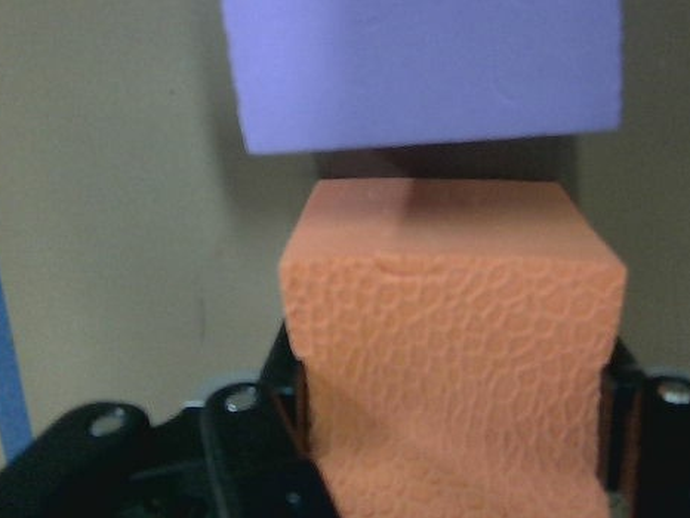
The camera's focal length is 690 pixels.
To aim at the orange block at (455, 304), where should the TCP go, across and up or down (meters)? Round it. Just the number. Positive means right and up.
[0.00, 0.02]
